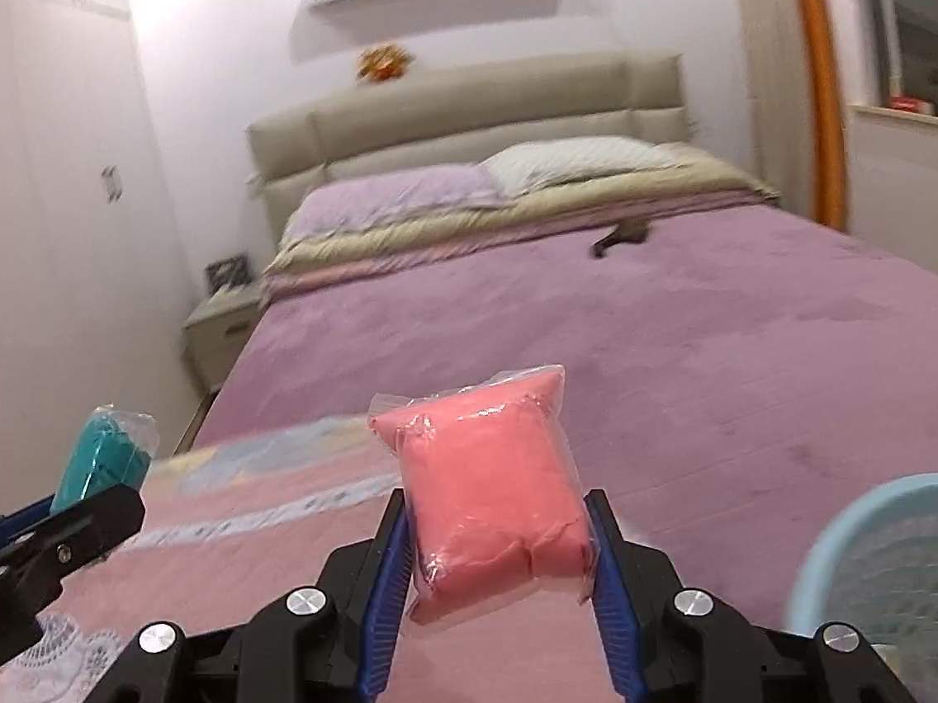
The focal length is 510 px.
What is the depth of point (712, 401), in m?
0.67
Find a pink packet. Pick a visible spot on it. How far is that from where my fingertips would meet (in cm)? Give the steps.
Where the fingertips would meet: at (506, 525), depth ~ 12.9 cm
Pink packet: at (494, 500), depth ~ 11.4 cm
Ahead = object depth - fingertip depth = 11.4 - 12.9 = -1.5 cm
Right of the fingertips ~ -0.3 cm
Down from the fingertips ~ -1.0 cm
Straight-line distance = sqrt(ahead**2 + right**2 + down**2) = sqrt((-1.5)**2 + (-0.3)**2 + (-1.0)**2) = 1.8 cm
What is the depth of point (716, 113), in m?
2.15
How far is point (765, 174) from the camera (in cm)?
219.1
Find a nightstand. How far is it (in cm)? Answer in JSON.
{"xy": [218, 336], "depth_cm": 188.7}
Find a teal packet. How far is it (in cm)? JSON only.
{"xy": [97, 455], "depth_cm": 13.3}
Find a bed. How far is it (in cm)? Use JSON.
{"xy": [710, 344], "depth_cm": 80.0}
